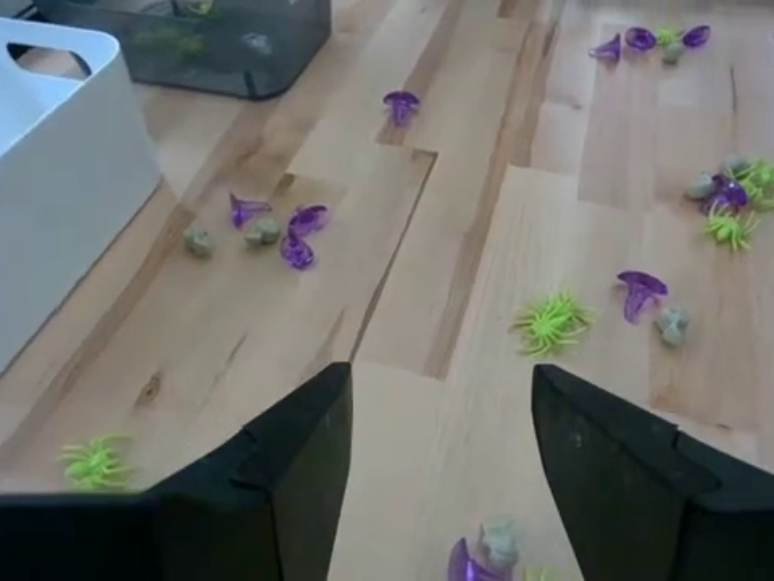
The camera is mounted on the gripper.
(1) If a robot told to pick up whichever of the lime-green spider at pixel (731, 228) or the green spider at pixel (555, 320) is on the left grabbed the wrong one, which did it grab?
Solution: the lime-green spider
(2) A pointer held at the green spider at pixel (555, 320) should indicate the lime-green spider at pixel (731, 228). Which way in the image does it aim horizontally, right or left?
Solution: right
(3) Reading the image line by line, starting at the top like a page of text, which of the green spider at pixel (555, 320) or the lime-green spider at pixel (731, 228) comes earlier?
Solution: the lime-green spider
